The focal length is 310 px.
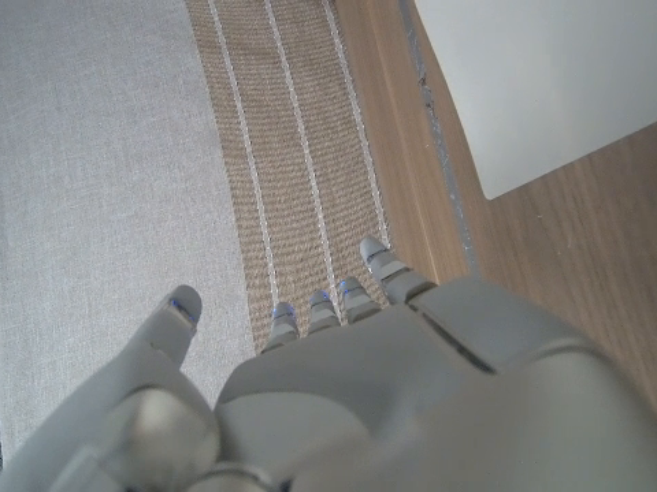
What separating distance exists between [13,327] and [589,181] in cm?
88.0

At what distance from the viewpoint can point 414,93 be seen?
1.069 ft

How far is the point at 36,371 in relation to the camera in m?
0.554

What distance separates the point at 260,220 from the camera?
22.68 inches

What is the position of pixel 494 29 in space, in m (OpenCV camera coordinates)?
(0.096, -0.116, 0.191)

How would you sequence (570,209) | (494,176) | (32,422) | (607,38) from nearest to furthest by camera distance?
(607,38), (570,209), (494,176), (32,422)

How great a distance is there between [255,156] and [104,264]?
0.360 metres

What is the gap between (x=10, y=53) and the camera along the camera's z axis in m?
0.623

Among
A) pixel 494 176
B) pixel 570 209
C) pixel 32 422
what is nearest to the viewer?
pixel 570 209

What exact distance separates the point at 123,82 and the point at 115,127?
0.090 meters

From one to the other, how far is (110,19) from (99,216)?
392mm

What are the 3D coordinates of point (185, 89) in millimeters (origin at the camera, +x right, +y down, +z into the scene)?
(-293, -292, 606)

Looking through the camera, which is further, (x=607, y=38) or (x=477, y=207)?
(x=477, y=207)

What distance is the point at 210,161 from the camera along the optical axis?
23.23 inches

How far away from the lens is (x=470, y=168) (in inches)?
9.90

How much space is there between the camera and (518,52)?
178mm

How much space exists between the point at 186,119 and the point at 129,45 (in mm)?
204

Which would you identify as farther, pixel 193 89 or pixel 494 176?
pixel 193 89

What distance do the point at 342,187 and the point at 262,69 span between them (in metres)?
0.275

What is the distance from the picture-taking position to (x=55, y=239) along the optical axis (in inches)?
22.85

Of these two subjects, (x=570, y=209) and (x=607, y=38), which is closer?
(x=607, y=38)

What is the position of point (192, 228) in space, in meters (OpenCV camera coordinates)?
(-0.267, -0.030, 0.578)

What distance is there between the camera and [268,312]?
55.9 cm
